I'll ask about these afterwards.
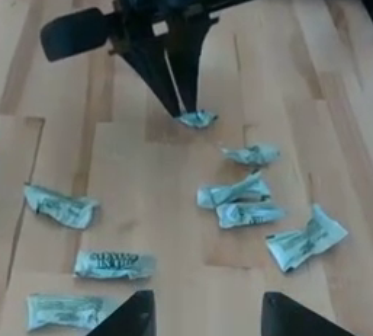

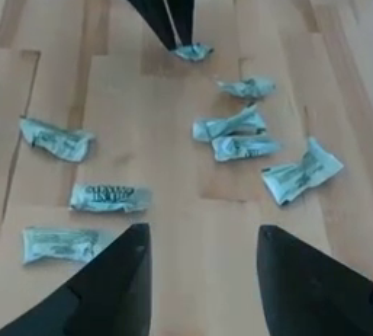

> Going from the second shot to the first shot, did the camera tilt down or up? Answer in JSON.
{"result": "up"}
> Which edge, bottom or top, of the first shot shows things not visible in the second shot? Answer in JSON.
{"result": "top"}
